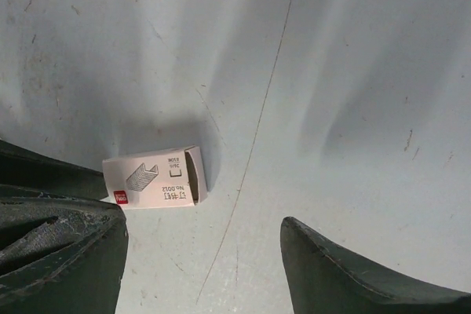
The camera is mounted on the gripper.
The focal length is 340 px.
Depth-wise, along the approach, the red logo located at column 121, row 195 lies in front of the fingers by 38 mm.
